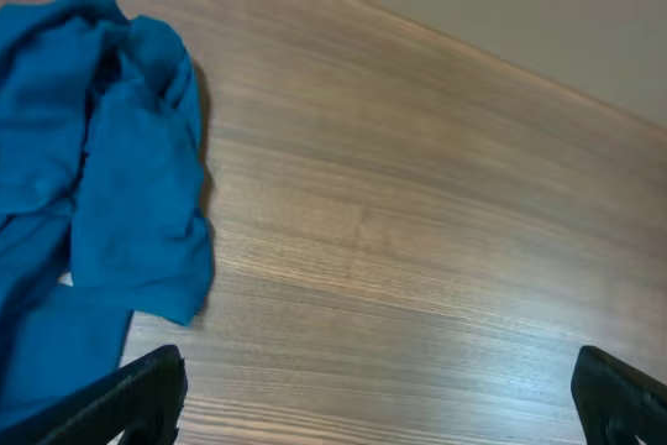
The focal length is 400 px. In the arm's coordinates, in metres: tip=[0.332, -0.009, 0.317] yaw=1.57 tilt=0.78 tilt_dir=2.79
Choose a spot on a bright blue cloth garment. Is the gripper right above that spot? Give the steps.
Bright blue cloth garment: at (94, 172)
Spot straight below the gripper: (272, 338)
Gap right in the image ≈ -0.161 m
Gap up in the image ≈ 0.135 m
Image right, in the arm's axes = (cos(yaw), sin(yaw)) = (cos(1.57), sin(1.57)) = (0.001, 1.000)
Image up, in the arm's axes = (-sin(yaw), cos(yaw)) = (-1.000, 0.001)
Move = gap right · image right + gap up · image up = -0.161 · (0.001, 1.000) + 0.135 · (-1.000, 0.001) = (-0.135, -0.161) m
Target = tip + move = (0.332, -0.009) + (-0.135, -0.161) = (0.197, -0.170) m
Distance to move = √((-0.135)² + (-0.161)²) = 0.210 m
Lined up (within 0.02 m)? 0.210 ≥ 0.02, so no
